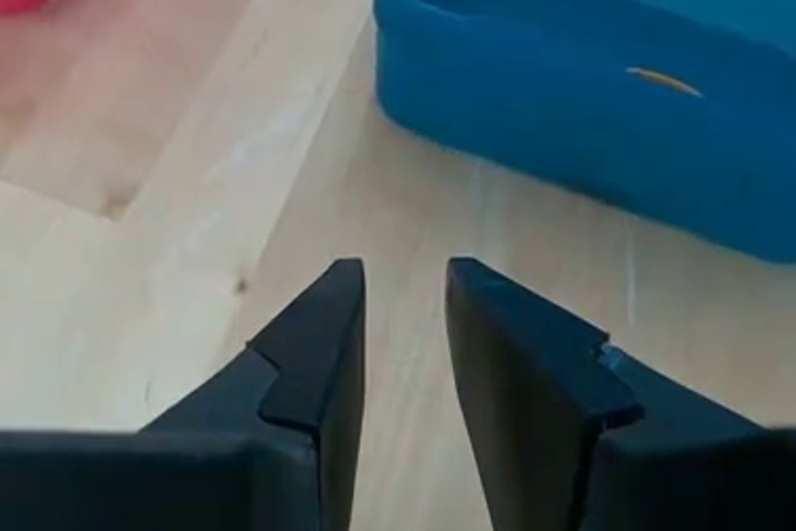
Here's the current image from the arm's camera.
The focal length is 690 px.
Q: What's the distance from my viewpoint to the blue basket seen at column 685, row 28? (in centimetres) Leave out the unit.
A: 29.1
Q: Does the end effector need a leftward or rightward shift to align with the blue basket seen at column 685, row 28?
A: right
